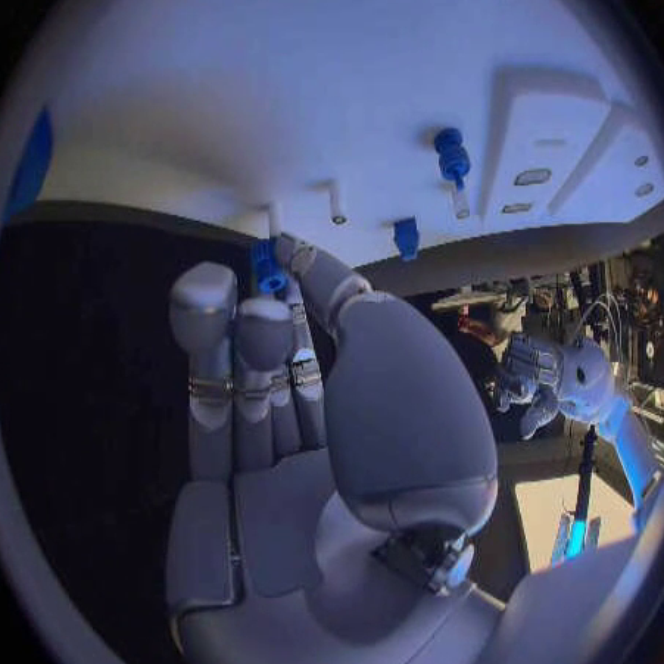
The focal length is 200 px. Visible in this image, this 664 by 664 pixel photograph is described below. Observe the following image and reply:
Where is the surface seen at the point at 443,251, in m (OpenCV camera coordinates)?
(0.140, -0.082, 0.216)

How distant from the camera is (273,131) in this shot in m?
0.061

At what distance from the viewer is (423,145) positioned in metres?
0.071

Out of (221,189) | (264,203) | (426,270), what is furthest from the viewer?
(426,270)

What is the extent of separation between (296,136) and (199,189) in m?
0.056

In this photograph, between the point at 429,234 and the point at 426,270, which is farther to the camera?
the point at 426,270

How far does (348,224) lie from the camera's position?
14.6cm

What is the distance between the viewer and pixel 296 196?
0.345ft

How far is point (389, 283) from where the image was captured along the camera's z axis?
0.400 meters

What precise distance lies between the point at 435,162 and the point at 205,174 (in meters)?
0.116

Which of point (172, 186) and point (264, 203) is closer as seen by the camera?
point (172, 186)

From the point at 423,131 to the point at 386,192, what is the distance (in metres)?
0.046

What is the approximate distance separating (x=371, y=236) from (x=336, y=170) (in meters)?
0.090

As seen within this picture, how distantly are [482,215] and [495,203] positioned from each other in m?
0.023

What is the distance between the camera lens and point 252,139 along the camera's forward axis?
6.1 cm

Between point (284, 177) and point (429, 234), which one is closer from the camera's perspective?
point (284, 177)

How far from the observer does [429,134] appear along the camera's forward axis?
6.4cm

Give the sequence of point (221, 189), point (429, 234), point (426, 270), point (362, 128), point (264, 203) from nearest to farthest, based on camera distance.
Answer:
point (362, 128)
point (221, 189)
point (264, 203)
point (429, 234)
point (426, 270)

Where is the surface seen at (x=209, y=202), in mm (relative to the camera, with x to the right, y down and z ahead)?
(-70, -59, 91)

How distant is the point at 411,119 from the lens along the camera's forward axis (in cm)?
5.8

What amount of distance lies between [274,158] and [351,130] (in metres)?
0.035

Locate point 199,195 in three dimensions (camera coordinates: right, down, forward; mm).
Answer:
(-72, -59, 83)

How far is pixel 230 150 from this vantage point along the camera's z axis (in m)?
0.064
